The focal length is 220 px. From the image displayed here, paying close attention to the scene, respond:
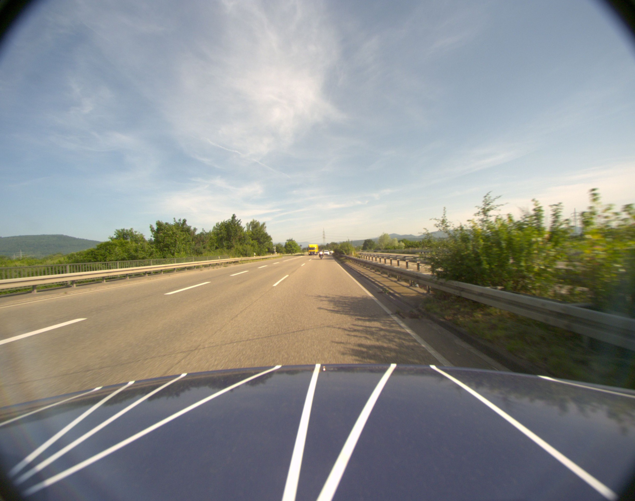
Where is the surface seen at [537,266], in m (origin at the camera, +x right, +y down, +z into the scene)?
(3.66, 0.23, 3.73)

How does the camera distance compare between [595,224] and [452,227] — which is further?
[452,227]

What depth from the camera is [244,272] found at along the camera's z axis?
56.0 ft

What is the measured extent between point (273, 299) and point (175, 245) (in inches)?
878

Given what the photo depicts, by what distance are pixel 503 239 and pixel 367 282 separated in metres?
6.53

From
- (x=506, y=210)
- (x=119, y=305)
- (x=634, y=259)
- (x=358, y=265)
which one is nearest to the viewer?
(x=634, y=259)

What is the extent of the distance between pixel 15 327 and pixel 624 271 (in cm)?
1115

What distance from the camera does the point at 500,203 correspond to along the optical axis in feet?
14.9

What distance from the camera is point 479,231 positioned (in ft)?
16.1

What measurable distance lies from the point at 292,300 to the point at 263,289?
2591mm

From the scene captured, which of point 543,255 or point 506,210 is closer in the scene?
point 543,255

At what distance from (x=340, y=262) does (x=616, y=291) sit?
23.3m

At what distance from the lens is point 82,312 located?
6565 millimetres

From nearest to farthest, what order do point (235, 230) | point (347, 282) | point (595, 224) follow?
point (595, 224)
point (347, 282)
point (235, 230)

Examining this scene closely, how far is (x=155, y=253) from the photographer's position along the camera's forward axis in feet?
76.3

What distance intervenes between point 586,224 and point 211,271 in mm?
20628

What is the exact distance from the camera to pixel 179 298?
8.13m

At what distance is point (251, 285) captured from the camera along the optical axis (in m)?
10.9

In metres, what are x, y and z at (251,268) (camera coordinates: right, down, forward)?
(-6.22, 1.46, 20.70)

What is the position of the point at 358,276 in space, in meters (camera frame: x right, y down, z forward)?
(2.30, 1.36, 12.99)

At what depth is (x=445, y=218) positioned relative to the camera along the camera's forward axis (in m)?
5.59

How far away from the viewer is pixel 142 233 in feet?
163
